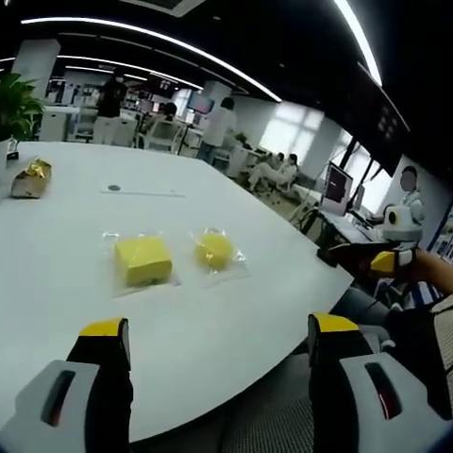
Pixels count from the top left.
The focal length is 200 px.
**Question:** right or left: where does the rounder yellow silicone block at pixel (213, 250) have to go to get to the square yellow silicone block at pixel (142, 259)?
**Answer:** left

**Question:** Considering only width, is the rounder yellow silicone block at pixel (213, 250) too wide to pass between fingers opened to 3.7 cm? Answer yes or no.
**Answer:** yes

